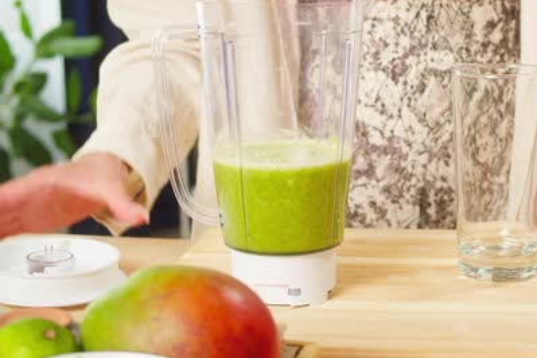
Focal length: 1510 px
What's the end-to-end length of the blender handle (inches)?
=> That's around 5.8in.
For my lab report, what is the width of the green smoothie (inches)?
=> About 3.6in.
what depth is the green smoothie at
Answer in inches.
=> I'd estimate 42.2in.
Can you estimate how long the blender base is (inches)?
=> It's 3.0in long.
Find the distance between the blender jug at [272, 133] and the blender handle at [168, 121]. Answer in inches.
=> roughly 4.1in
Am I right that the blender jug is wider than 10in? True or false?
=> false
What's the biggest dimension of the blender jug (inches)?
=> I make the blender jug about 8.6in.
